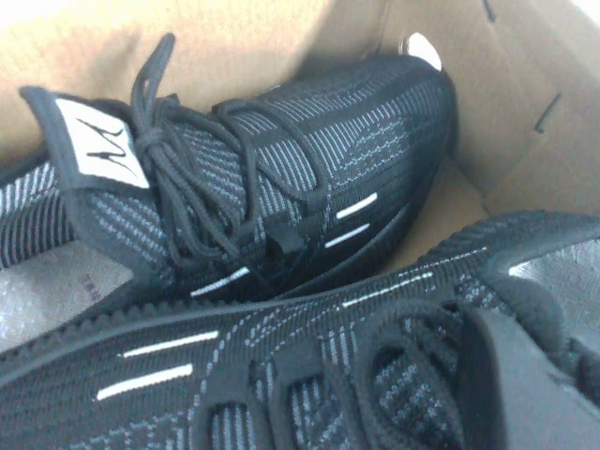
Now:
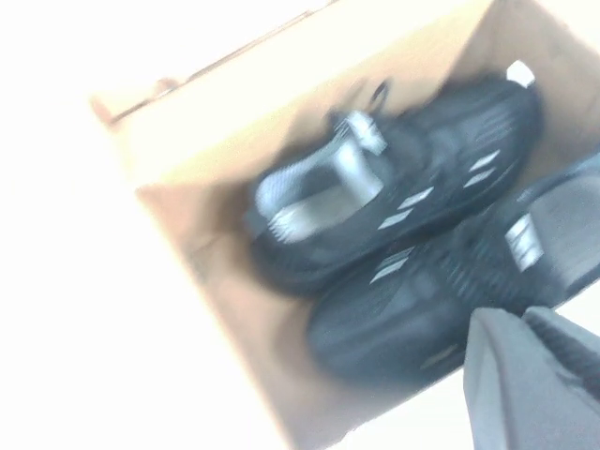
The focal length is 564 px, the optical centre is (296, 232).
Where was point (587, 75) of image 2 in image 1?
[544, 63]
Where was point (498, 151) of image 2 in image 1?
[378, 191]
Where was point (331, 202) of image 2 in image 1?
[75, 267]
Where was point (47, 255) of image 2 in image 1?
out of view
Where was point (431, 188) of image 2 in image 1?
[250, 264]
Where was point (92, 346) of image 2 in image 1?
out of view
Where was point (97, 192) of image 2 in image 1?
out of view
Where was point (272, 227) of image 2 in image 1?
out of view
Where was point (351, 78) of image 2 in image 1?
[84, 25]
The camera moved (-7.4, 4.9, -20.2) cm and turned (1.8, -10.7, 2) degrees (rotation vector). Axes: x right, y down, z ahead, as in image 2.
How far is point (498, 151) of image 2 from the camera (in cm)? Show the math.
Same point in image 1: (378, 191)
Lens distortion: small
Corrected for the turn = (378, 191) rotated by (-1.8, 10.7, -2) degrees = (488, 202)
Disparity in y = 202 - 151 = 51 px
Pixels from centre = 202 - 232 = -30 px
Depth = (focal length * move down - pixels from centre * move ahead) / disparity = (564 * 4.9 - (-30) * (-20.2)) / 51 = (2763.6 - 606) / 51 = 2157.6 / 51 = 42.3 cm
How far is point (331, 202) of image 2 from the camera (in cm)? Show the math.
Same point in image 1: (75, 267)
Lens distortion: small
Corrected for the turn = (75, 267) rotated by (-1.8, 10.7, -2) degrees = (191, 288)
Disparity in x = 191 - 331 = -140 px
Pixels from centre = 191 - 296 = -105 px
Depth = (focal length * move right - pixels from centre * move ahead) / disparity = (564 * (-7.4) - (-105) * (-20.2)) / (-140) = (-4173.6 - 2121) / (-140) = -6294.6 / (-140) = 45.0 cm
